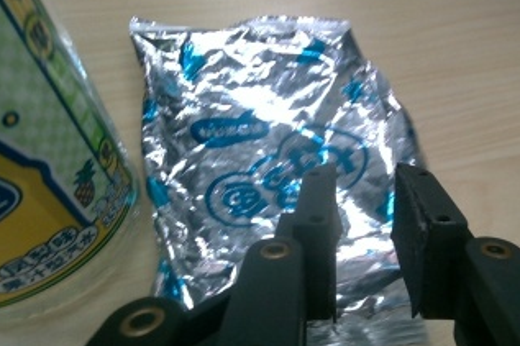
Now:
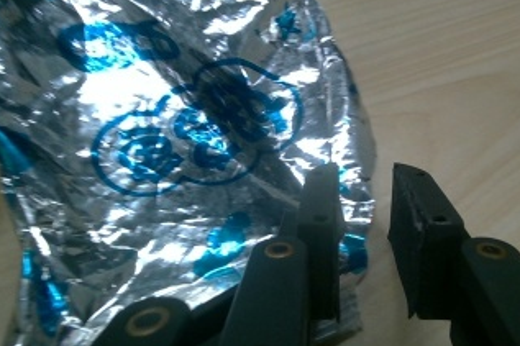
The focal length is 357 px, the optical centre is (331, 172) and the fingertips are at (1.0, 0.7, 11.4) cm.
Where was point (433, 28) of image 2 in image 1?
[488, 108]
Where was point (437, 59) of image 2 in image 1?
[491, 136]
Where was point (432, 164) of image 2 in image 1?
[491, 228]
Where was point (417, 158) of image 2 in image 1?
[478, 222]
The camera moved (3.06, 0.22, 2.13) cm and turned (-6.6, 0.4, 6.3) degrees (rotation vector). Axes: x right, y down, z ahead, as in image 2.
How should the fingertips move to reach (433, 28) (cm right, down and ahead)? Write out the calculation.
Same point in image 1: (488, 108)
Lens distortion: small
With the camera's turn undone = (488, 108) rotated by (6.6, -0.4, -6.3) degrees = (479, 47)
Disparity in x = 479 − 433 = 46 px
Pixels from centre = 479 − 331 = 148 px
Depth = (focal length × move right − pixels from centre × move ahead) / disparity = (357 × 3.06 − 148 × 2.13) / 46 = (1092.42 − 315.24) / 46 = 777.18 / 46 = 16.9 cm
Right of the camera = (x − centre x) × depth / focal length = (433 − 331) × 16.9 / 357 = 4.8 cm
Down from the camera = (y − centre y) × depth / focal length = (28 − 172) × 16.9 / 357 = -6.8 cm
Offset = (right, down, depth) − fingertips = (4.8, -6.8, 16.9) − (1.0, 0.7, 11.4) = (3.8, -7.5, 5.5) cm
Would closing now pinch that exact spot? no
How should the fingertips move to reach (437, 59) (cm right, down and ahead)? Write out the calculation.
Same point in image 1: (491, 136)
Lens distortion: small
With the camera's turn undone = (491, 136) rotated by (6.6, -0.4, -6.3) degrees = (484, 76)
Disparity in x = 484 − 437 = 47 px
Pixels from centre = 484 − 331 = 153 px
Depth = (focal length × move right − pixels from centre × move ahead) / disparity = (357 × 3.06 − 153 × 2.13) / 47 = (1092.42 − 325.89) / 47 = 766.53 / 47 = 16.3 cm
Right of the camera = (x − centre x) × depth / focal length = (437 − 331) × 16.3 / 357 = 4.8 cm
Down from the camera = (y − centre y) × depth / focal length = (59 − 172) × 16.3 / 357 = -5.2 cm
Offset = (right, down, depth) − fingertips = (4.8, -5.2, 16.3) − (1.0, 0.7, 11.4) = (3.8, -5.9, 4.9) cm
Would closing now pinch that exact spot? no
